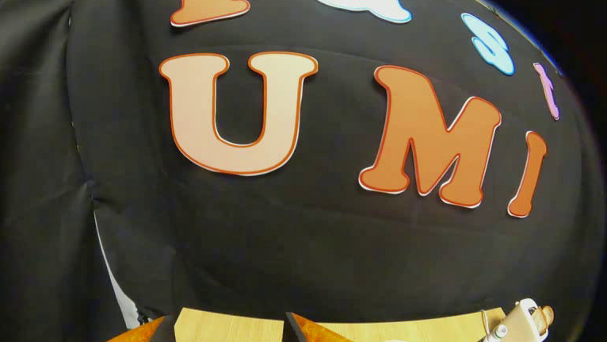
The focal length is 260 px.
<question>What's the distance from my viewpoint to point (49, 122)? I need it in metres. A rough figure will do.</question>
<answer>0.39 metres from the camera.</answer>
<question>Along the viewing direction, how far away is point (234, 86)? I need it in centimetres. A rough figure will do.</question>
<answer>It's roughly 50 centimetres from the lens.</answer>
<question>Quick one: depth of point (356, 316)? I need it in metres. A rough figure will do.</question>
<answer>That's 0.66 metres.</answer>
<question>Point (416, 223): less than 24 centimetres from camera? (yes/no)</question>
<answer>No</answer>
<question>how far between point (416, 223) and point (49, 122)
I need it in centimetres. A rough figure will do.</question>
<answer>That's roughly 95 centimetres.</answer>
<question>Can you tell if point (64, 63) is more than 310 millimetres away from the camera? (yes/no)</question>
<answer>Yes</answer>
